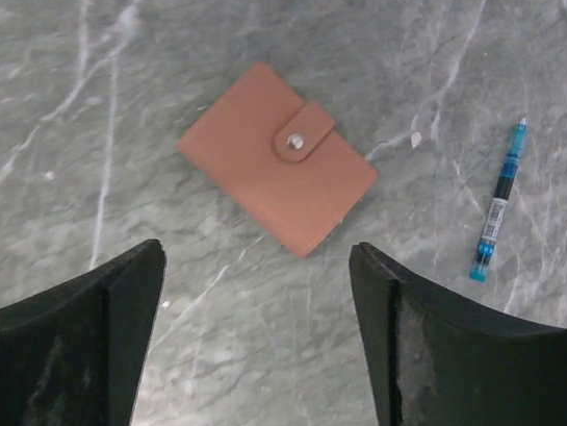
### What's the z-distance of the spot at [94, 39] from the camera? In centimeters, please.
25 centimeters.

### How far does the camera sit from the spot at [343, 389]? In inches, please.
11 inches.

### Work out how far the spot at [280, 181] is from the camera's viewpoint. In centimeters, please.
25 centimeters.

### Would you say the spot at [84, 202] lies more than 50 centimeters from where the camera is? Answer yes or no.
No.

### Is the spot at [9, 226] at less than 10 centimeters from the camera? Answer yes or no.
No.

